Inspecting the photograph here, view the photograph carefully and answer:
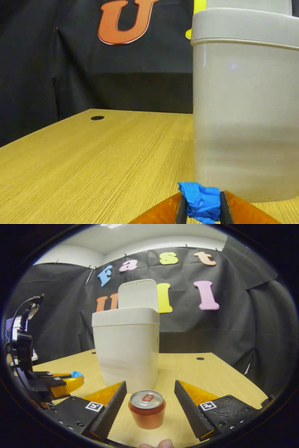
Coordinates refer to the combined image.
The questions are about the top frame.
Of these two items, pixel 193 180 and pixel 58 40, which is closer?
pixel 193 180

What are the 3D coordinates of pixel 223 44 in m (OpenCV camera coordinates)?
(0.074, -0.083, 0.174)

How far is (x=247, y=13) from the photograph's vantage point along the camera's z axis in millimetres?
153

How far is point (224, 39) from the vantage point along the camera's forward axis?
0.171 meters

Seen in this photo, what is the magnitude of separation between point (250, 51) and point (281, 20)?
0.060 metres

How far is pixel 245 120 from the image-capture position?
0.601 feet

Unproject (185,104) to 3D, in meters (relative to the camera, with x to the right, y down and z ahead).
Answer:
(0.144, -0.033, 0.737)

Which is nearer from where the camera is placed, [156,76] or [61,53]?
[156,76]

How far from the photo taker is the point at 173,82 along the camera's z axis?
731 millimetres

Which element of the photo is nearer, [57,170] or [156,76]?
[57,170]

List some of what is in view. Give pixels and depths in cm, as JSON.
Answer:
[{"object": "table", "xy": [67, 167], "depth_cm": 34.6}, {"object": "white desktop bin", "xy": [263, 109], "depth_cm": 17.3}, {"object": "blue crumpled paper", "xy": [201, 202], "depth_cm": 11.9}]

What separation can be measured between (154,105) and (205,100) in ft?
1.901

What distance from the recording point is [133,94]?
800 millimetres

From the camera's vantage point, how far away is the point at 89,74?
2.824 feet

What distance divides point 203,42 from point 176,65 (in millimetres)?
543

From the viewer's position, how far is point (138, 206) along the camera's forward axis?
0.779 feet

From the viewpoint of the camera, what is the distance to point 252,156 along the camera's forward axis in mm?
190

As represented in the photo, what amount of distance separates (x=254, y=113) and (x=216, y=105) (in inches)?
1.72
